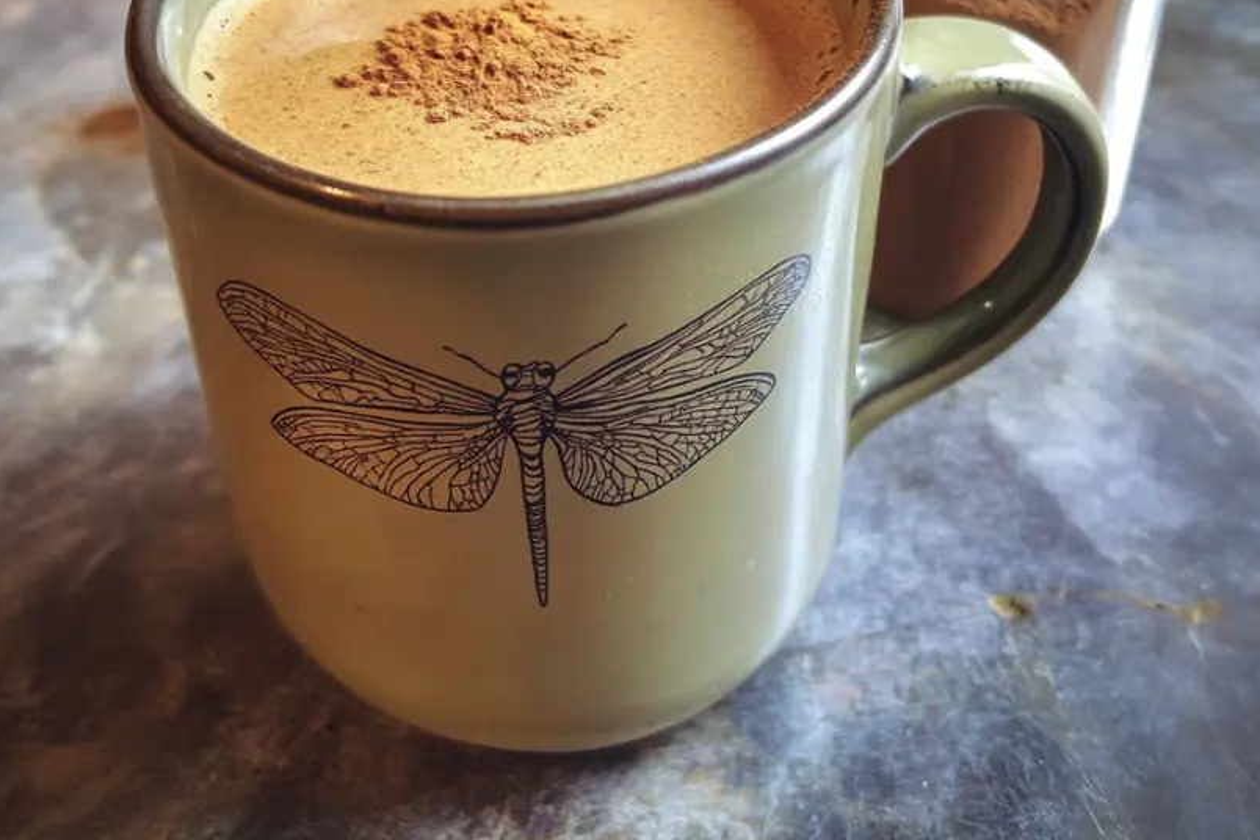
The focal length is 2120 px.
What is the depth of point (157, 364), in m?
0.34
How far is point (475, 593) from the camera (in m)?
0.25
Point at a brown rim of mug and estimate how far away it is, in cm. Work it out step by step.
Location: (508, 207)
Edge pixels: (130, 66), (897, 27)
Apparent size = sqrt((897 - 130)**2 + (66 - 27)**2) = 768 px
Real size ~ 8.2 cm
Distance = focal length * real size / apparent size = 2120 * 8.2 / 768 = 22.6 cm
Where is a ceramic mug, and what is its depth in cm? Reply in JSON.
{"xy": [572, 431], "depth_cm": 23.2}
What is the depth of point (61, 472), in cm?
31.9
